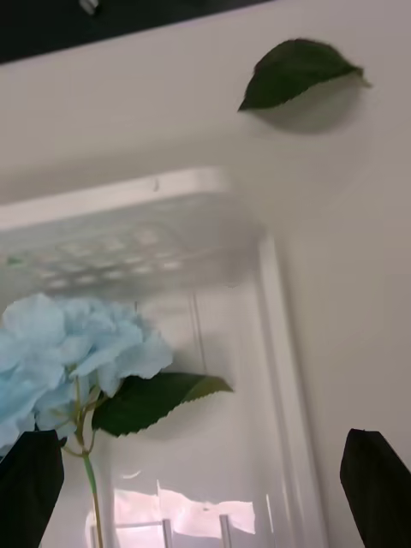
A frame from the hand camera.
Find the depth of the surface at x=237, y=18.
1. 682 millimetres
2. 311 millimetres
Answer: 2
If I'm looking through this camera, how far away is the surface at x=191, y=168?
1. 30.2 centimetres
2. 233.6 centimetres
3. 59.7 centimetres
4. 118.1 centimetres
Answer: 1
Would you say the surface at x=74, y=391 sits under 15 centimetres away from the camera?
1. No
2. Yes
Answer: 1
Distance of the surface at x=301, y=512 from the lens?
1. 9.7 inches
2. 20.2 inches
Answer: 1
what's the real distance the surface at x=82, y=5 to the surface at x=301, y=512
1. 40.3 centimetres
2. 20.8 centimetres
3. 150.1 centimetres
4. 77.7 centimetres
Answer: 3
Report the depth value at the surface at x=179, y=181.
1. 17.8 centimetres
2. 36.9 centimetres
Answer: 1
